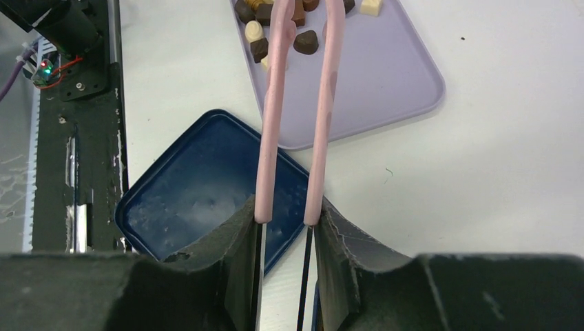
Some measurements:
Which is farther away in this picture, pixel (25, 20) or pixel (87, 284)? pixel (25, 20)
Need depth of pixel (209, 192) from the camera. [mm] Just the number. 348
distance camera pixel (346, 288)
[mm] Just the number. 69
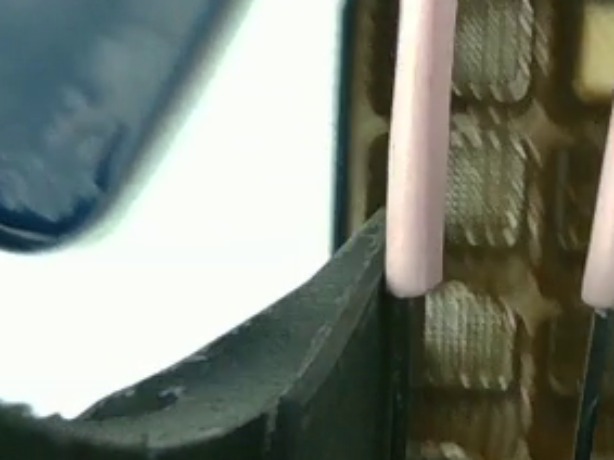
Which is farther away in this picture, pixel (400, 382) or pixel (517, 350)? pixel (517, 350)
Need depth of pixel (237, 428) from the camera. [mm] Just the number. 66
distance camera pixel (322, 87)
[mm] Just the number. 284
